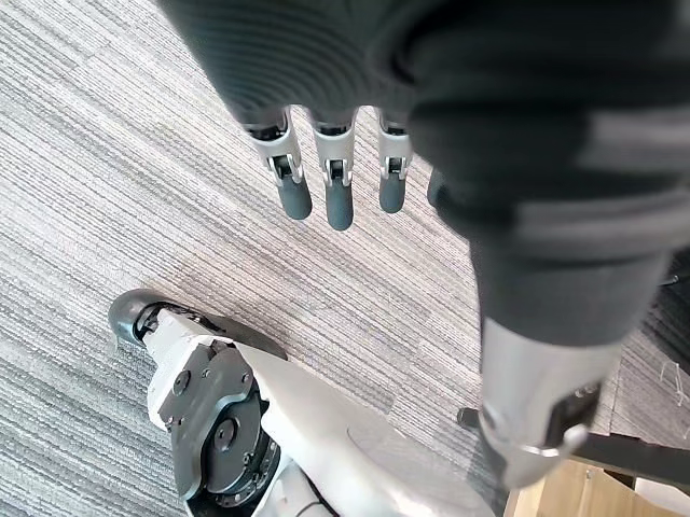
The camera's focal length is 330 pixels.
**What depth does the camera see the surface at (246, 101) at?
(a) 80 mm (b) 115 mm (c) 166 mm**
(a) 80 mm

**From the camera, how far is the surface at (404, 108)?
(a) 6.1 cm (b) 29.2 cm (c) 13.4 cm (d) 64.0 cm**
(a) 6.1 cm

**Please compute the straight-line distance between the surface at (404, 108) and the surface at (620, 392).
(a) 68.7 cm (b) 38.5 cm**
(a) 68.7 cm

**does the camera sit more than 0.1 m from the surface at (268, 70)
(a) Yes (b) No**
(b) No

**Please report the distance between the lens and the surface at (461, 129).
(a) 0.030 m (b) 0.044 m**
(b) 0.044 m

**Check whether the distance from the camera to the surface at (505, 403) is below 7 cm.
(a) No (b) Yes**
(b) Yes

